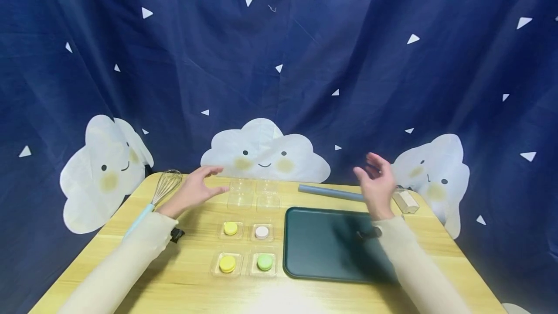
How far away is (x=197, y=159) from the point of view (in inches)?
28.34

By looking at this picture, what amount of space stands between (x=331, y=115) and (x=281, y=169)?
0.873 feet

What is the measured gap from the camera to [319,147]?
0.69 m

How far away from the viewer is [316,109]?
60.1 cm

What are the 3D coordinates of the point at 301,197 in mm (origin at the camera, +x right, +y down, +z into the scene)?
(70, 155, 695)

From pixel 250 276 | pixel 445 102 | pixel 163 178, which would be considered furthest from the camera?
pixel 163 178

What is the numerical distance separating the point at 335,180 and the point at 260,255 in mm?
398

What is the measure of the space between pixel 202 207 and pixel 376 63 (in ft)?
2.17

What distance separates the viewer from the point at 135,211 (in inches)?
23.35

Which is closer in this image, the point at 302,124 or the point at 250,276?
the point at 250,276

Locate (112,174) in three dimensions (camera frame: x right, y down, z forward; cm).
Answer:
(-48.1, 5.7, 58.3)

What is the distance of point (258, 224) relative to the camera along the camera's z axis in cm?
59.6

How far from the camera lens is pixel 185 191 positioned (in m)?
0.45

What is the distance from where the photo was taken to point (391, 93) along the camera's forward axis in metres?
0.57

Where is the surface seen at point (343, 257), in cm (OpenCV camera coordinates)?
(16.2, 28.9, 53.0)

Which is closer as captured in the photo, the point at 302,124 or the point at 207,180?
the point at 302,124

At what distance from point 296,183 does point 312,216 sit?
0.16 m

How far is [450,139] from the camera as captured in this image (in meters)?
0.65

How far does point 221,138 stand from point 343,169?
44.3 cm

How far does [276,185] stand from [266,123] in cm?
24.7

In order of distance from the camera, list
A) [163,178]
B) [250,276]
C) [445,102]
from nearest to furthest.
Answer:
[250,276] < [445,102] < [163,178]

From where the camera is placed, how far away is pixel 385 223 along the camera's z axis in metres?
0.42

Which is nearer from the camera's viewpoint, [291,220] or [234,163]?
[291,220]
